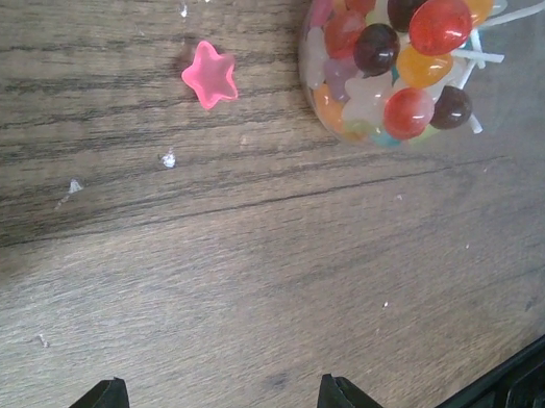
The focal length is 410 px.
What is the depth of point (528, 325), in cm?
35.3
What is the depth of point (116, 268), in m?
0.143
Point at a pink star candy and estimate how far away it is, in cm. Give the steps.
Position in the image: (207, 77)
Opposite edges: (200, 102), (226, 54)
Size in the image = √((226 − 200)² + (102 − 54)²) = 55 px
True size ≈ 1.9 cm
Distance = focal length × true size / size in the image = 410 × 1.9 / 55 = 14.2 cm
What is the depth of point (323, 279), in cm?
20.0
